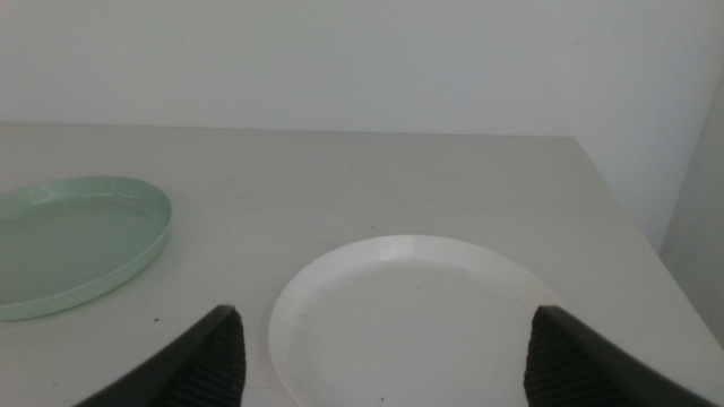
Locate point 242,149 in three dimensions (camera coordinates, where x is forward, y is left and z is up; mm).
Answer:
(604, 132, 67)

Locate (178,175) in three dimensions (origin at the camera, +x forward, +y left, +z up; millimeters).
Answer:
(543, 187, 32)

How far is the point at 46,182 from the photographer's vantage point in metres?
0.496

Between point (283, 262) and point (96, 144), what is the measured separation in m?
0.358

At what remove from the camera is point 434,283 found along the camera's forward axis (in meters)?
0.374

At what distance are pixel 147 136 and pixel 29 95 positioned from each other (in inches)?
6.84

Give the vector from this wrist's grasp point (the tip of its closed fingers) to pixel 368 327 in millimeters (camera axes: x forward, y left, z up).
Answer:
(217, -2, -47)

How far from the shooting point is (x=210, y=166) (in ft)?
1.846

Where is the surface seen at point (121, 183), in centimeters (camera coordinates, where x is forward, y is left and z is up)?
(50.1, 22.7, 2.2)

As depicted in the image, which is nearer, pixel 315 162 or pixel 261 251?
pixel 261 251

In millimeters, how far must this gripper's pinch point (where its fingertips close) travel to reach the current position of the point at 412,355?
206

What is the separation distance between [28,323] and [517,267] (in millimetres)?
338

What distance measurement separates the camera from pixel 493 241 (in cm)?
43.0

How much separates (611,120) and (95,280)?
0.578m

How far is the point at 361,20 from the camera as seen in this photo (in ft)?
1.909

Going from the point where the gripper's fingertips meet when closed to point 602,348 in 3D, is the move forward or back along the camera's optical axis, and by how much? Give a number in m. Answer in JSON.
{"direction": "back", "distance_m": 0.024}

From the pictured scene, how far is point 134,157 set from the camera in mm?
587

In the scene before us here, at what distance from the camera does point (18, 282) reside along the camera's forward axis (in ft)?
1.267

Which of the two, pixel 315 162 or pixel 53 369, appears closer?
pixel 53 369

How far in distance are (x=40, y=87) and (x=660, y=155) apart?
2.593 feet

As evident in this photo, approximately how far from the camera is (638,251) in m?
0.416

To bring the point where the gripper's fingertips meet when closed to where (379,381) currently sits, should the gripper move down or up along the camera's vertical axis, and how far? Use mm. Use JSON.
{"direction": "down", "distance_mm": 70}

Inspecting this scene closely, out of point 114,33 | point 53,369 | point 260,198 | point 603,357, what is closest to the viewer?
point 603,357

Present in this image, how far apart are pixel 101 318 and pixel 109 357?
0.139 ft

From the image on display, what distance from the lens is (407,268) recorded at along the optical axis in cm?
38.9

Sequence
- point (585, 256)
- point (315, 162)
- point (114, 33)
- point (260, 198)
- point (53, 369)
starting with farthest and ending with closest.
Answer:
point (114, 33) → point (315, 162) → point (260, 198) → point (585, 256) → point (53, 369)

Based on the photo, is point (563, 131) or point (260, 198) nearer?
point (260, 198)
